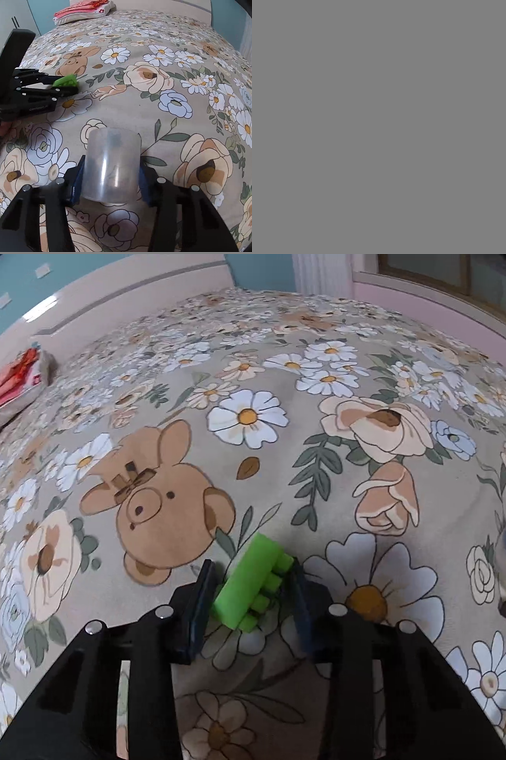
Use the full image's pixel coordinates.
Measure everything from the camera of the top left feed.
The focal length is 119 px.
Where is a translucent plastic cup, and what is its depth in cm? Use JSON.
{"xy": [112, 166], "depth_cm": 8.2}
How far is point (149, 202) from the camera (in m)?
0.063
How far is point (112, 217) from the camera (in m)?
0.090
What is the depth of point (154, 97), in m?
0.151
